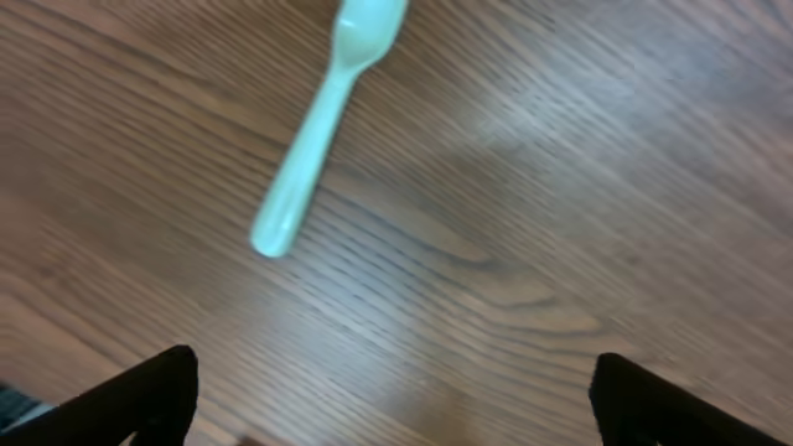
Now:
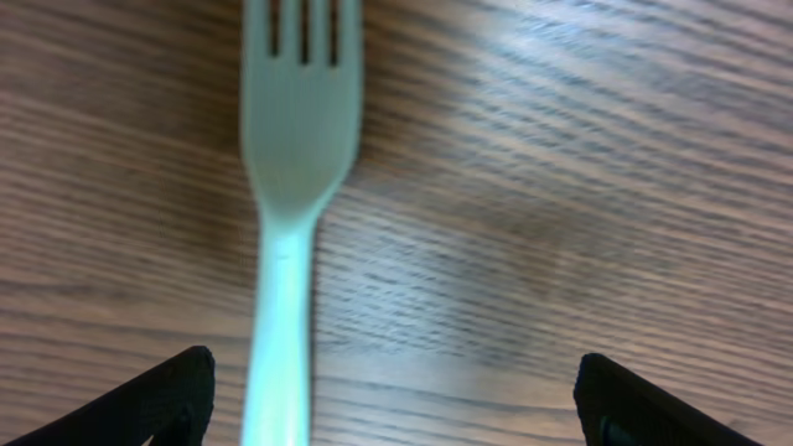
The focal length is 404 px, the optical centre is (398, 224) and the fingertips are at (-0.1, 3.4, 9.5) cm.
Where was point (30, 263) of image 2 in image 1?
[188, 58]
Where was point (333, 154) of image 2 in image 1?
[378, 41]
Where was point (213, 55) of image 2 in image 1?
out of view
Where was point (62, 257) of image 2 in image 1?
[207, 60]
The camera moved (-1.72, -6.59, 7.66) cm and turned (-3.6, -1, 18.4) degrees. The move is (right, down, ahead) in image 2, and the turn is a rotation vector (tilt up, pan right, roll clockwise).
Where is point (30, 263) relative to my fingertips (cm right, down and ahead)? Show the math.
In image 1: (188, 58)
Lens distortion: small
Corrected for the turn = (188, 58) rotated by (3.6, 1, -18.4) degrees = (146, 105)
Parallax in y = 105 - 263 = -158 px
Pixels from centre = 105 - 224 = -119 px
Depth = (focal length * move down - pixels from centre * move ahead) / parallax = (404 * (-6.59) - (-119) * 7.66) / (-158) = (-2662.36 - (-911.54)) / (-158) = -1750.82 / (-158) = 11.1 cm
Right of the camera ≈ -10.3 cm
Down from the camera ≈ 1.1 cm
From the fingertips = (right, down, depth) - fingertips = (-10.3, 1.1, 11.1) - (-0.1, 3.4, 9.5) = (-10.2, -2.3, 1.6) cm
Between the fingers? no
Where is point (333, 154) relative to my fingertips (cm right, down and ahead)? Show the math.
In image 1: (378, 41)
Lens distortion: small
Corrected for the turn = (378, 41) rotated by (3.6, 1, -18.4) degrees = (322, 26)
Parallax in y = 26 - 154 = -128 px
Pixels from centre = 26 - 224 = -198 px
Depth = (focal length * move down - pixels from centre * move ahead) / parallax = (404 * (-6.59) - (-198) * 7.66) / (-128) = (-2662.36 - (-1516.68)) / (-128) = -1145.68 / (-128) = 9.0 cm
Right of the camera = (x - centre x) * depth / focal length = (333 - 398) * 9.0 / 404 = -1.4 cm
Down from the camera = (y - centre y) * depth / focal length = (154 - 224) * 9.0 / 404 = -1.6 cm
From the fingertips = (right, down, depth) - fingertips = (-1.4, -1.6, 9.0) - (-0.1, 3.4, 9.5) = (-1.3, -5.0, -0.5) cm
Between the fingers? no
